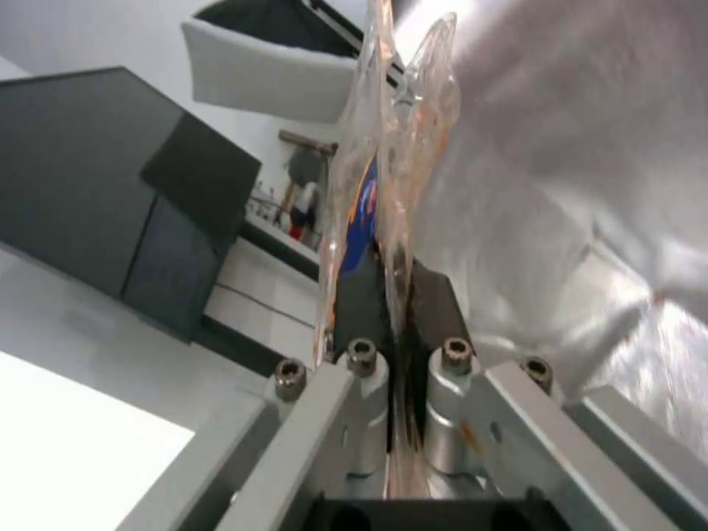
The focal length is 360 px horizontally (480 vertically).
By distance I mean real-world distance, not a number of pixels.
The distance separating pixel (223, 342) and pixel (349, 60) is roughly 39.1 inches.
Comparing how far pixel (193, 303) and pixel (349, 60) are from the camera, the nearer is pixel (193, 303).
Of pixel (335, 94) and pixel (223, 342), the lower depth value goes to pixel (223, 342).
